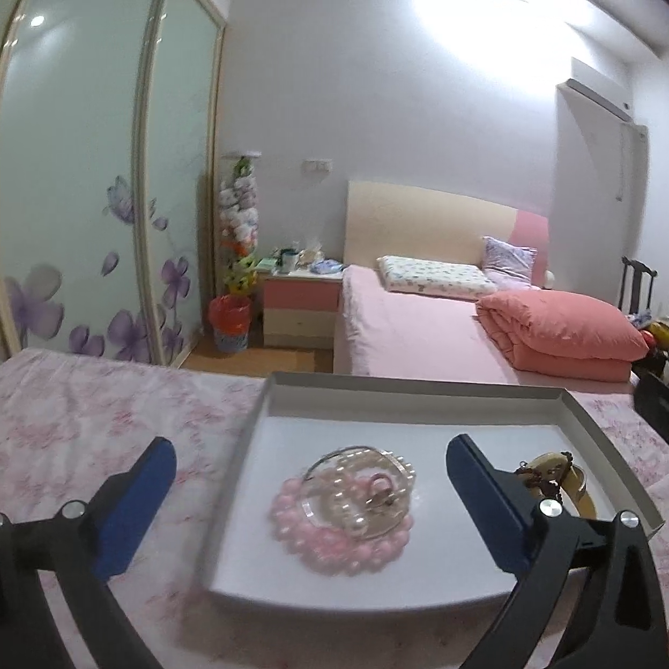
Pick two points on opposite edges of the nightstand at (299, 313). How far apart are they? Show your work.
Real span ≈ 46.2 cm
Opposite edges: (298, 347), (302, 270)
Span in the image = √((302 - 298)² + (347 - 270)²) = 77 px
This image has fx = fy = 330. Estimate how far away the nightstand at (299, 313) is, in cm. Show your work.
Depth = focal length × real span / span in the image = 330 × 46.2 / 77 = 198.0 cm
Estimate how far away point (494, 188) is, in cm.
181.0
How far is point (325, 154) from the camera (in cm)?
182.6
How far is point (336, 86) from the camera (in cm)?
161.1
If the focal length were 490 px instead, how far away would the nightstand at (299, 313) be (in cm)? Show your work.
Depth = focal length × real span / span in the image = 490 × 46.2 / 77 = 294.0 cm
